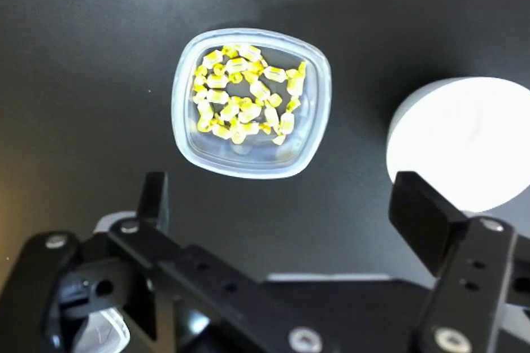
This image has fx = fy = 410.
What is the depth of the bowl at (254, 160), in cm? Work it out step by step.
Actual span ~ 19.5 cm
Edges: (172, 93), (328, 113)
Span in the image = sqrt((328 - 172)**2 + (113 - 93)**2) = 157 px
Depth = focal length * actual span / span in the image = 410 * 19.5 / 157 = 50.9 cm
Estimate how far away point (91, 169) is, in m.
0.605
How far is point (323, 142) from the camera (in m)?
0.536
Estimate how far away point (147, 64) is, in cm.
52.9
